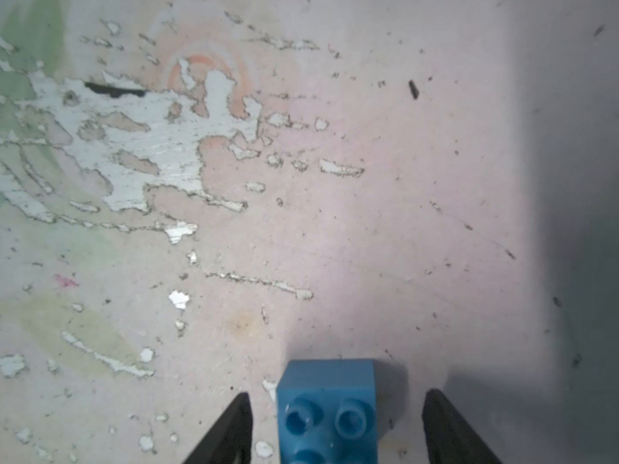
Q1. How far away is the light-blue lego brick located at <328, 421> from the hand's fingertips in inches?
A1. 0.2 in

